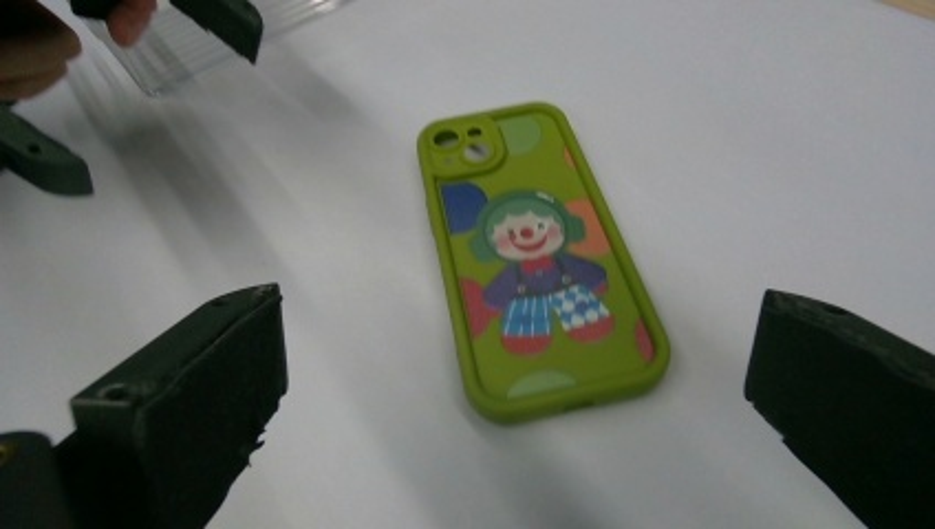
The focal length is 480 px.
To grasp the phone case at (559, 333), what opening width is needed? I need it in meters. About 0.07m across.
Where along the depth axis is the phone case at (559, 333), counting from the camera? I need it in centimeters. Its depth is about 18cm.
